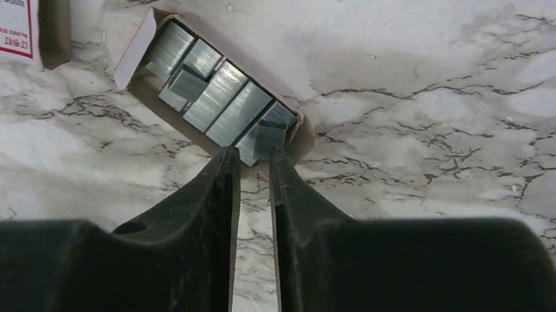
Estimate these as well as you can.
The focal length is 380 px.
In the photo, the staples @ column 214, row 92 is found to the left of the gripper.
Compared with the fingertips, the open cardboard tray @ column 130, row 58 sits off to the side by five centimetres to the left.
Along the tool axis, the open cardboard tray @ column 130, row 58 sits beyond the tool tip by three centimetres.
